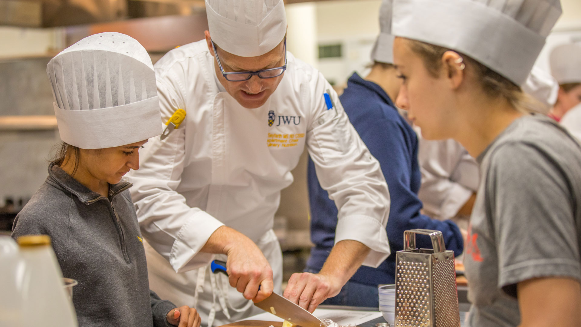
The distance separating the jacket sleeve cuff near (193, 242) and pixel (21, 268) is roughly 0.65 m.
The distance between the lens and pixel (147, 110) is 1.54 m.
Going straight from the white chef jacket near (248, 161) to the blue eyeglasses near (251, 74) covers 0.25 m.
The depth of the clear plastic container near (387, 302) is 1.65 m.
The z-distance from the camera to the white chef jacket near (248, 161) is 1.91 m.
